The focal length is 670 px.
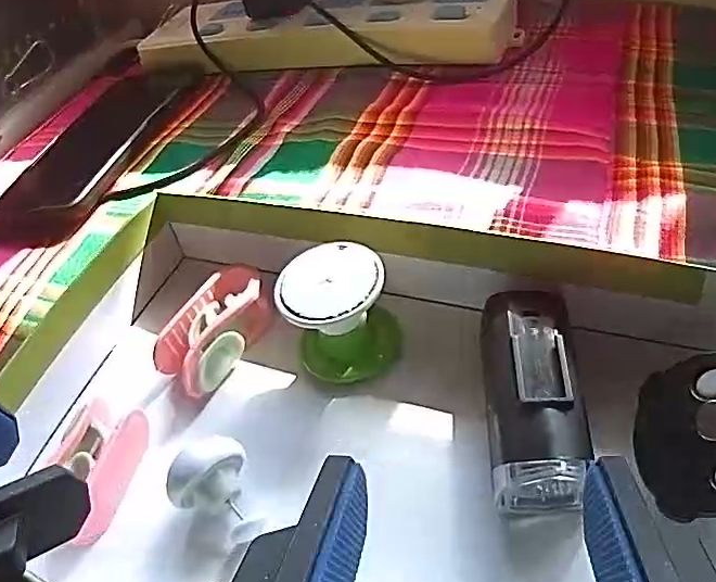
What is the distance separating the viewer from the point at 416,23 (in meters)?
0.362

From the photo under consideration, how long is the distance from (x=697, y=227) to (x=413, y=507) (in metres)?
0.153

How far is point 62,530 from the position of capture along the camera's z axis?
13.6 centimetres

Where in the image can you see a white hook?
[205, 477]

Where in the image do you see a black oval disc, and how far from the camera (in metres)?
(707, 439), 0.149 metres

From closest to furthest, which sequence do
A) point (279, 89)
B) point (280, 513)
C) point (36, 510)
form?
point (36, 510), point (280, 513), point (279, 89)

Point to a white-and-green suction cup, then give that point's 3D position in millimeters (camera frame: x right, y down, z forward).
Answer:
(339,306), at (-6, 4, 193)

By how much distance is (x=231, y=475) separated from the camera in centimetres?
18.1

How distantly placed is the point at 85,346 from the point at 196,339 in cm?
4.7

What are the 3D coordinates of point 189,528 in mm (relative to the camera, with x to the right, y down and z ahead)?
(-52, 69, 187)

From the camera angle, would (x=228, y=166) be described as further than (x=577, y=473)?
Yes

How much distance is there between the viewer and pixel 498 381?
0.180 metres

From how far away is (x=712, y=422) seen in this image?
15.0cm

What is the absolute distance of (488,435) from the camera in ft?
0.582

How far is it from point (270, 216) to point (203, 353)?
2.14 inches

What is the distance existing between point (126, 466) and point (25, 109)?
1.331 ft

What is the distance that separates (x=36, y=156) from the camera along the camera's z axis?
0.398 meters

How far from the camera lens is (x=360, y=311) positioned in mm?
191

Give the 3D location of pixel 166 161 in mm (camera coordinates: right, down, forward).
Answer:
(-105, -70, 349)

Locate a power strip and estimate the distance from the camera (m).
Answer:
(352, 11), 0.394 m

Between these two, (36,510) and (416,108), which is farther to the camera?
(416,108)
